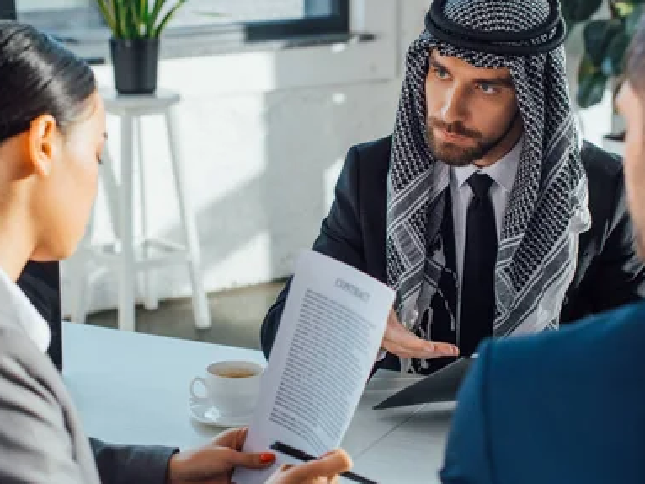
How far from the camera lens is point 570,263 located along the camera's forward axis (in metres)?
2.22

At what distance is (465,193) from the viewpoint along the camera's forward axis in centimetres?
235

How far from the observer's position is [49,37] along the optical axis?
1374 millimetres

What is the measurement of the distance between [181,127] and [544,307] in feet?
9.02

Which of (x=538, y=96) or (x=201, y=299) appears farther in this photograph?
(x=201, y=299)

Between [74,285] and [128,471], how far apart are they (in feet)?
9.26

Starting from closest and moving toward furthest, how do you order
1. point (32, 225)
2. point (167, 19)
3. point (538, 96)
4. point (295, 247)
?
point (32, 225)
point (538, 96)
point (167, 19)
point (295, 247)

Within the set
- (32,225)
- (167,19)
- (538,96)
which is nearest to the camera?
(32,225)

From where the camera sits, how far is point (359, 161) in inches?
96.1

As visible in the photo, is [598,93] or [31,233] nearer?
[31,233]

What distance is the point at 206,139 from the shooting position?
4844 mm

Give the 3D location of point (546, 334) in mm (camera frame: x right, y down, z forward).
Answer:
(174, 72, 1026)

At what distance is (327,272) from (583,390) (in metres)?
0.64

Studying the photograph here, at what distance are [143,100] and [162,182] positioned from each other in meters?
0.66

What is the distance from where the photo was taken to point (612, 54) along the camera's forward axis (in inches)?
170

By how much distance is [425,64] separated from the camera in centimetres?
238

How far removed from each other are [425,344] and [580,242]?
482 mm

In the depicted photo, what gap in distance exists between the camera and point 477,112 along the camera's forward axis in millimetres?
2270

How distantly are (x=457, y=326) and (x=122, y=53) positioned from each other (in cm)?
218

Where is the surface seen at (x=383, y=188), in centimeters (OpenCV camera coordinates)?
(11, -10, 241)

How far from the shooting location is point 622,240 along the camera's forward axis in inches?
92.1

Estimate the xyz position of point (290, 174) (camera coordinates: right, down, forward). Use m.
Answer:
(-0.12, -0.26, 5.10)

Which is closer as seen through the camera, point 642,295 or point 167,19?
point 642,295
